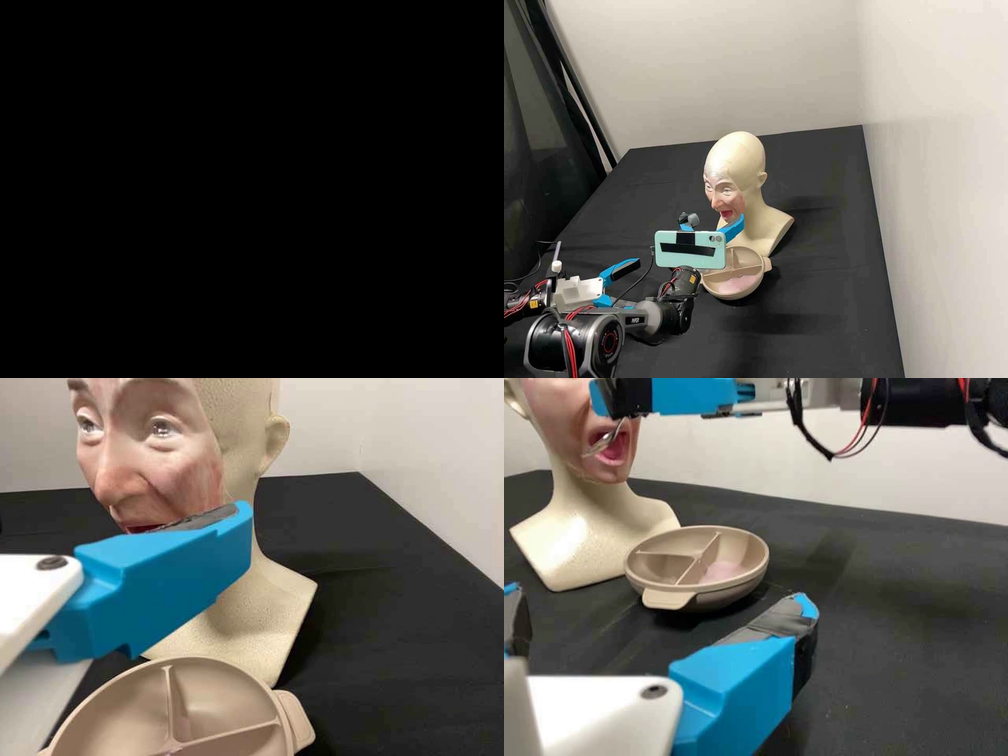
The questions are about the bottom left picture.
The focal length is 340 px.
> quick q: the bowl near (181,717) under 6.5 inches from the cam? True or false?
false
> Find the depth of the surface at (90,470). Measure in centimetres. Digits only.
24.2
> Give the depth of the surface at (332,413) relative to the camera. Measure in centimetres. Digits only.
87.2
